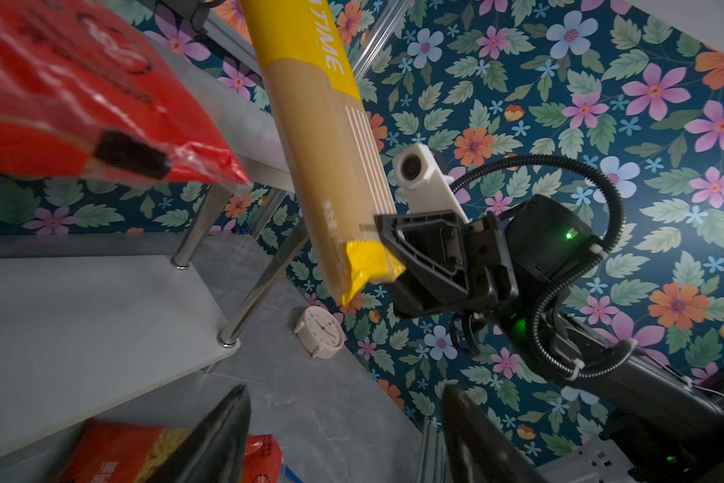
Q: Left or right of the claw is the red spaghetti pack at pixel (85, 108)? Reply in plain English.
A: Left!
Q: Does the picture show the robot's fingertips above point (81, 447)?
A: Yes.
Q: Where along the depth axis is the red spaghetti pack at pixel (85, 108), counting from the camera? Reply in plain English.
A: I'd estimate 6.9 cm.
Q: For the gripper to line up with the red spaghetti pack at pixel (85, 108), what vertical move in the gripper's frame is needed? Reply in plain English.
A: 8.6 cm up in the tool frame.
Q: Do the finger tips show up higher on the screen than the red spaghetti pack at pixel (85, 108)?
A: No.
